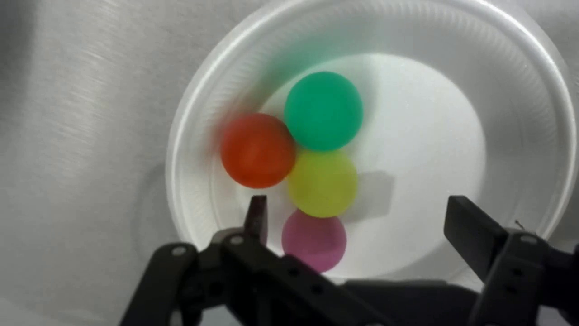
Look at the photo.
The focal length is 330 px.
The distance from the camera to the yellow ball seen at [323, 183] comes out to 0.171 m.
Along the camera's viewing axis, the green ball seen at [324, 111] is 0.154 m out.
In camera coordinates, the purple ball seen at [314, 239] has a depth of 0.187 m.
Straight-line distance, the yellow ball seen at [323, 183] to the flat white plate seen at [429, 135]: 0.073 m.
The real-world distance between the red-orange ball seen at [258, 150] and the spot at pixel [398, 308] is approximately 0.096 m.
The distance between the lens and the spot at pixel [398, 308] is 0.087 m.
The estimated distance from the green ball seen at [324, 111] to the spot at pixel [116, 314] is 0.226 m.
